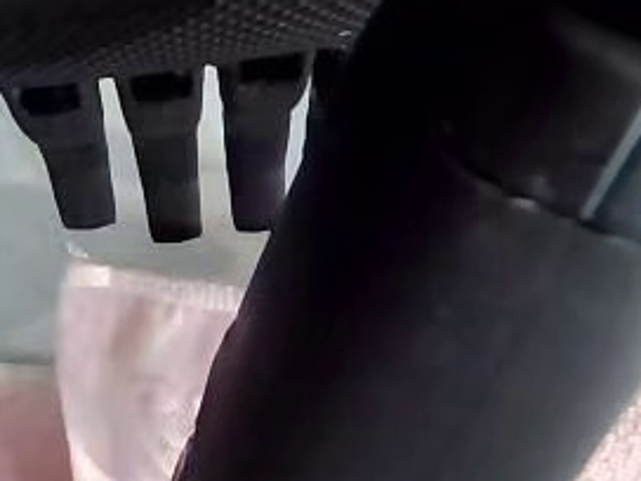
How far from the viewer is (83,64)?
82mm

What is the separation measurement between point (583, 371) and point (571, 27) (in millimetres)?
25

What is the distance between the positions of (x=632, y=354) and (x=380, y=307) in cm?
2.0

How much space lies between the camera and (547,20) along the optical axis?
0.153 ft

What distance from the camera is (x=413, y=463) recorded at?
5.9 cm

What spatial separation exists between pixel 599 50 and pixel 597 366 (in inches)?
0.94

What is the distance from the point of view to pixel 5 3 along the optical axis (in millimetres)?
66

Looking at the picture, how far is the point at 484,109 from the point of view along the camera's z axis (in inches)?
1.95

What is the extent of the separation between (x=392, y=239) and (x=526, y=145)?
0.45 inches

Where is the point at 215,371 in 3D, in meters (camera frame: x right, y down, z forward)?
(-0.011, 0.013, 0.071)

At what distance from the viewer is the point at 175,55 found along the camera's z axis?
81 mm

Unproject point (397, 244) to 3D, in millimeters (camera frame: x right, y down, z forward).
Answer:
(6, 0, 54)

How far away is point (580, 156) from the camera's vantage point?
0.049m

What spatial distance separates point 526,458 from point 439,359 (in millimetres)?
13

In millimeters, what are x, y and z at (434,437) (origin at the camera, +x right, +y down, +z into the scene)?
(9, 16, 58)

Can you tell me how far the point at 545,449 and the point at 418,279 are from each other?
19 millimetres

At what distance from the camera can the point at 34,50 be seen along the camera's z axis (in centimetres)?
7.7

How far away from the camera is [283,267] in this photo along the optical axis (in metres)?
0.062
